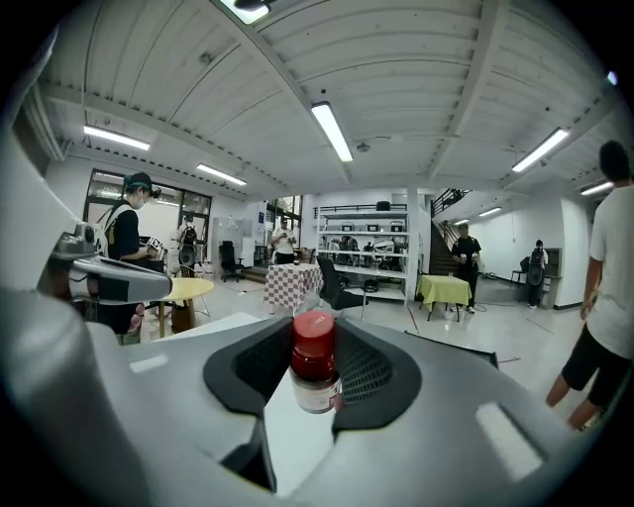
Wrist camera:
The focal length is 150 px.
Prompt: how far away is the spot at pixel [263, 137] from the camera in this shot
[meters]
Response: 2.13 metres.

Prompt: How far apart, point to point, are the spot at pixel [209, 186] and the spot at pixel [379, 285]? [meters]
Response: 5.64 metres.

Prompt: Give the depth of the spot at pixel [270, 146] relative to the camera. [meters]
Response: 2.39 metres.

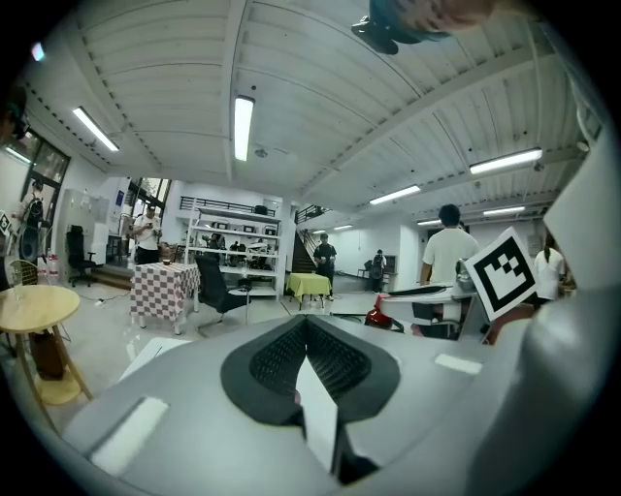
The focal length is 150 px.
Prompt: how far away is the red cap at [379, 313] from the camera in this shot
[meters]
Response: 0.19 metres.

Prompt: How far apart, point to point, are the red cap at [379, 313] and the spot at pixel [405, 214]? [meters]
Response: 5.57 metres.

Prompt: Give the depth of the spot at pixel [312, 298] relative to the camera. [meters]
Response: 3.55 metres.

